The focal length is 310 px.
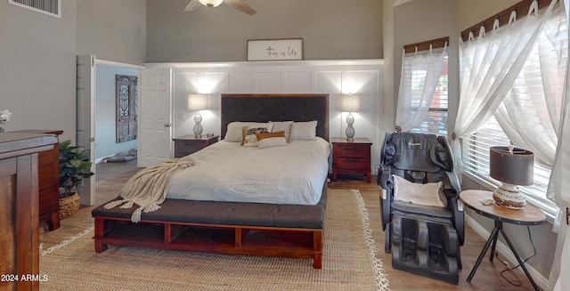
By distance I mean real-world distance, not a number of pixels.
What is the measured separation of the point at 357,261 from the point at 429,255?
0.59 m

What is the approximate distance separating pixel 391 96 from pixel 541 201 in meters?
2.87

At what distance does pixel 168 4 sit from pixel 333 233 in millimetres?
5448

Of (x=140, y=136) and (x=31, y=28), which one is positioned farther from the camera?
(x=140, y=136)

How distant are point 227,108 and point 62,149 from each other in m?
2.83

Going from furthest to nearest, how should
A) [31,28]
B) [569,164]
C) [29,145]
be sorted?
[31,28] → [569,164] → [29,145]

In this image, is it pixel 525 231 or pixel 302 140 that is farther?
pixel 302 140

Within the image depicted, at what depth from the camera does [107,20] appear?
5.17m

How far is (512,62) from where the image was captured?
251 cm

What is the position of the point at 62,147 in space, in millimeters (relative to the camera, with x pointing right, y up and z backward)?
(-2613, -21, -3645)

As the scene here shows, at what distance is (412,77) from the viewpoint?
4.39 metres

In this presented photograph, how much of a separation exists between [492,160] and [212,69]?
5.05 meters

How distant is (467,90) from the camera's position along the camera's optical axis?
3.29 meters

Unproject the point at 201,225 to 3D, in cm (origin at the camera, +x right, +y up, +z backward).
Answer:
(-71, -68, -264)

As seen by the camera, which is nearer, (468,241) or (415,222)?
(415,222)

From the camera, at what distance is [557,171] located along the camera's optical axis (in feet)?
6.07

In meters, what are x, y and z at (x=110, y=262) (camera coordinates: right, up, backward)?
(-1.49, -1.01, -2.65)

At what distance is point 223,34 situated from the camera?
5.97m

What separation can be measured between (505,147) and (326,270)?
1738mm

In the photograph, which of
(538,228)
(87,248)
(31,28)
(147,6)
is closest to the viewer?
(538,228)

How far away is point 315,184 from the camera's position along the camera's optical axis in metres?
2.94

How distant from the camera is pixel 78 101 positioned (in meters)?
4.18

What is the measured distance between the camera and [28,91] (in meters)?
3.58
